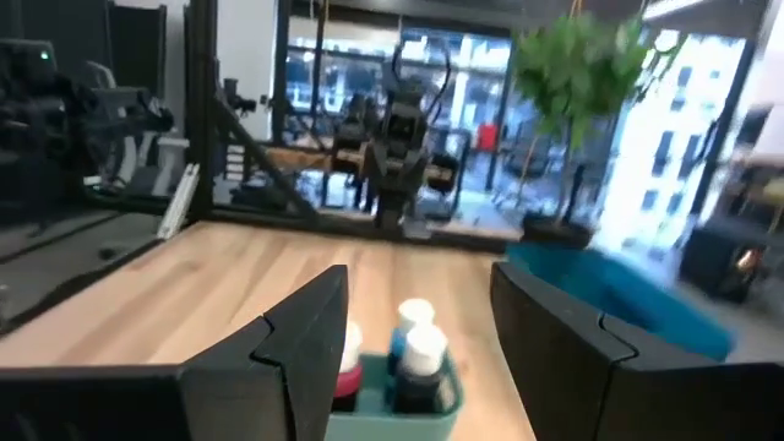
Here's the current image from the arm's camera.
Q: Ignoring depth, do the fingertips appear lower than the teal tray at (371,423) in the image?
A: No
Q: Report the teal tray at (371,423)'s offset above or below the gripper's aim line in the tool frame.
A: Down 159 millimetres
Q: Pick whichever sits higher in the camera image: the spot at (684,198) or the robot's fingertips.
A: The spot at (684,198)
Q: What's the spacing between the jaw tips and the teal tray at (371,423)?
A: Around 188 millimetres
